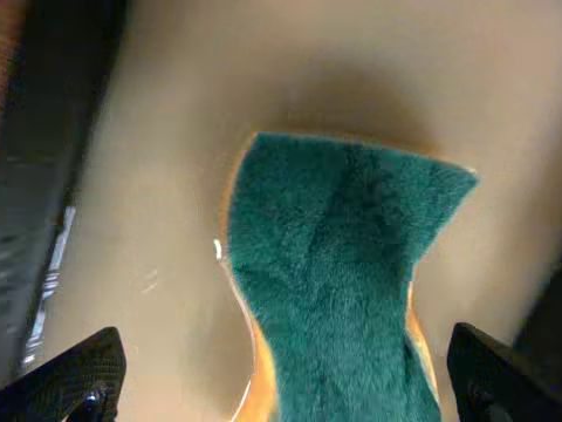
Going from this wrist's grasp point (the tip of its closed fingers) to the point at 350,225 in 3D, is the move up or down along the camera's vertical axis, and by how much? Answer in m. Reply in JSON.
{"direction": "up", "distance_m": 0.030}

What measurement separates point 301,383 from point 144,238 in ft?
0.23

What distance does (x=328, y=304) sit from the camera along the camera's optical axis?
0.11m

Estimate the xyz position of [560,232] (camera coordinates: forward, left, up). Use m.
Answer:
(0.142, -0.107, -0.008)

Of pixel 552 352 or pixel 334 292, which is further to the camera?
pixel 552 352

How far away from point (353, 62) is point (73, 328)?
0.13 metres

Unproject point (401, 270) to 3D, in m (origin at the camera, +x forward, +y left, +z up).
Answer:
(0.114, -0.036, -0.018)

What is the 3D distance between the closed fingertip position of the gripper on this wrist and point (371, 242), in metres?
0.04

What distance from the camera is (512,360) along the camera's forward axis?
7.5 cm

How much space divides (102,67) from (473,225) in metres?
0.14

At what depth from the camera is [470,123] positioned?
130 mm

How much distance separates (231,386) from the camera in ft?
0.47

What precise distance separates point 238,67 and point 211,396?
119 millimetres

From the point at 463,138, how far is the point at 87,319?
0.475ft

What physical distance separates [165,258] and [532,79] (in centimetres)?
14.0

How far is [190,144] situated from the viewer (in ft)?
0.40

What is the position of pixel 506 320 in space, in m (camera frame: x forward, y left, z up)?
(0.149, -0.090, -0.044)

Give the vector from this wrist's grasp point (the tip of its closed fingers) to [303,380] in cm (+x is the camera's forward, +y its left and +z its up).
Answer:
(2.1, -0.6, -1.8)

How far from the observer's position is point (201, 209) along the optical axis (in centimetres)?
12.8

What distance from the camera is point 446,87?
0.13m

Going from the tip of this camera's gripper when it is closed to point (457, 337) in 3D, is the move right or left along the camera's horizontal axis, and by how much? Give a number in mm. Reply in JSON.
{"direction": "right", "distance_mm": 42}

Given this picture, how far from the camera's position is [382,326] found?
0.12m

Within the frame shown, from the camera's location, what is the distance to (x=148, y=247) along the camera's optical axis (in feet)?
0.42
